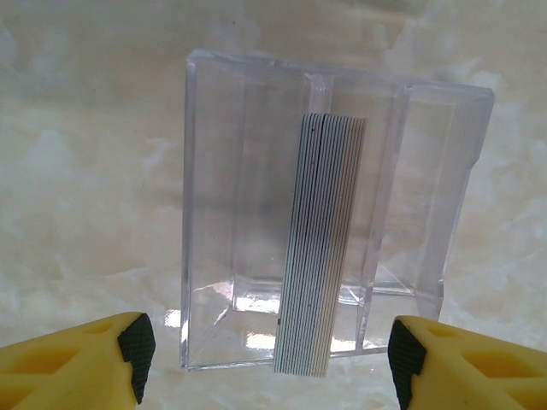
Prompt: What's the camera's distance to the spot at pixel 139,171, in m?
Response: 0.159 meters or so.

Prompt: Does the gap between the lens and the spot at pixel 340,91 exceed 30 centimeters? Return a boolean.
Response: false

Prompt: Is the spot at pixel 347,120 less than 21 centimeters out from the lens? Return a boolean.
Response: true

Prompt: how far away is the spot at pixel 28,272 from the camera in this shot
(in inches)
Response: About 6.7 inches from the camera.

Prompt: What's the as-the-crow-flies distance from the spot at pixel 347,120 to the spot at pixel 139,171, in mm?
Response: Approximately 107 millimeters.

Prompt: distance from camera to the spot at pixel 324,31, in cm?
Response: It's about 14.6 centimeters away.

